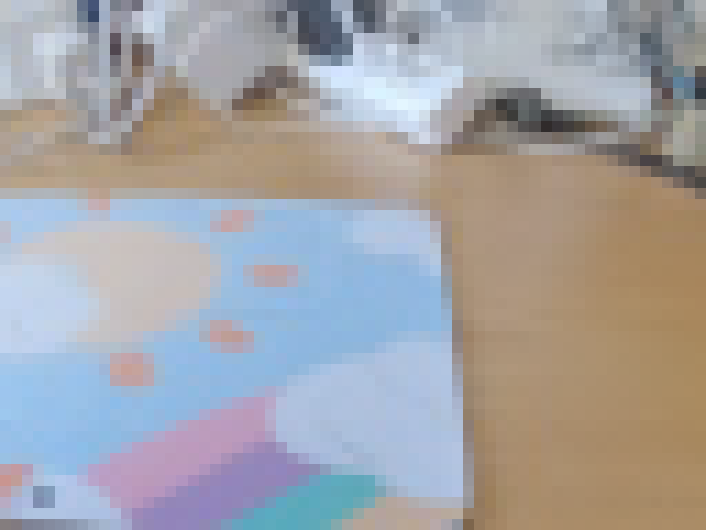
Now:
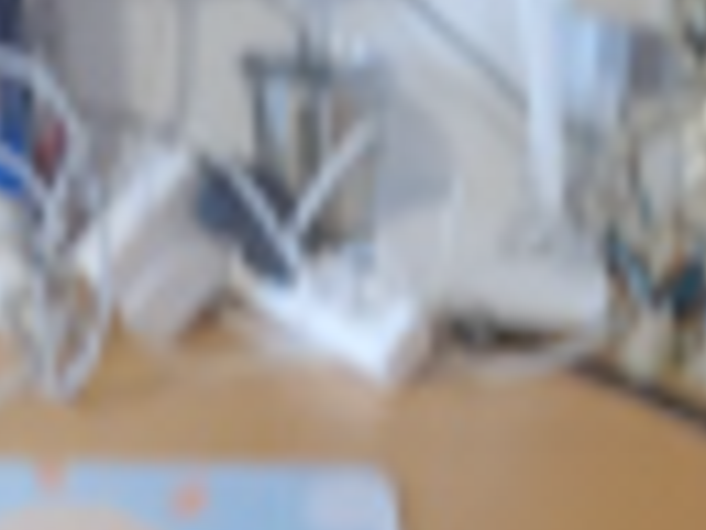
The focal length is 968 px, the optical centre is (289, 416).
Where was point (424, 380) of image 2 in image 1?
[470, 143]
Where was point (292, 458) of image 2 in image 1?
[337, 196]
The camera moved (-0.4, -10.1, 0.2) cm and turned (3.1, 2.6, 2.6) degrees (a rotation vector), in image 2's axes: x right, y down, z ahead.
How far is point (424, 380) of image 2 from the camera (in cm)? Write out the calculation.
In image 1: (470, 143)
Lens distortion: too large to triangulate
Depth by eye ≈ 51.0 cm
